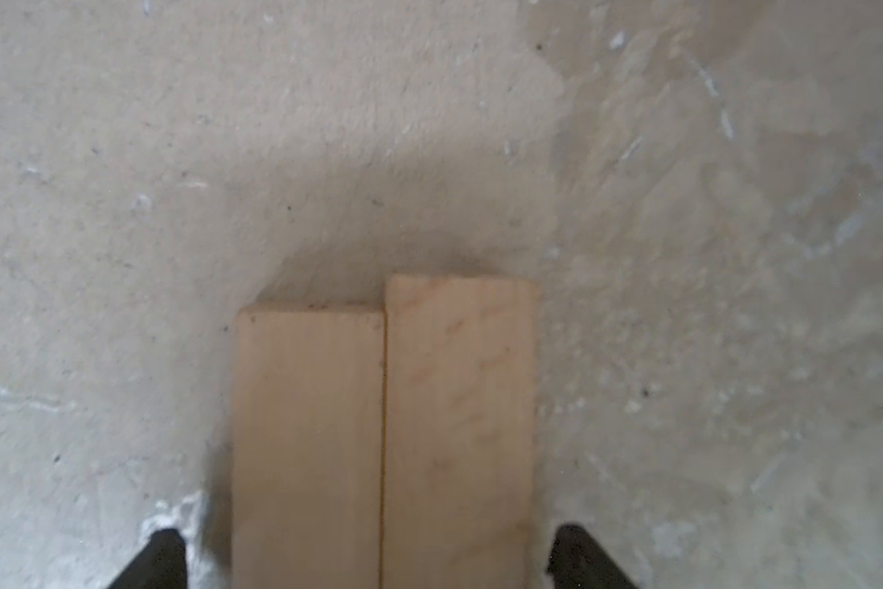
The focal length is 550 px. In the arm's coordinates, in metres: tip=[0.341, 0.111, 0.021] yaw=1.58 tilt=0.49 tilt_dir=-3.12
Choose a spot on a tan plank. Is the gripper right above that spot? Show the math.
Tan plank: pixel (461, 323)
Spot straight below the gripper: (359, 562)
Gap right in the picture ≈ 0.017 m
Gap up in the picture ≈ 0.040 m
Picture right, in the arm's axes = (cos(yaw), sin(yaw)) = (cos(1.58), sin(1.58)) = (-0.009, 1.000)
Picture up, in the arm's axes = (-sin(yaw), cos(yaw)) = (-1.000, -0.009)
Move = gap right · picture right + gap up · picture up = 0.017 · (-0.009, 1.000) + 0.040 · (-1.000, -0.009) = (-0.040, 0.017) m
Goal = tip + move = (0.341, 0.111) + (-0.040, 0.017) = (0.301, 0.128) m
Distance to move = √((-0.040)² + 0.017²) = 0.043 m
Lined up (within 0.02 m)? 0.043 ≥ 0.02, so no
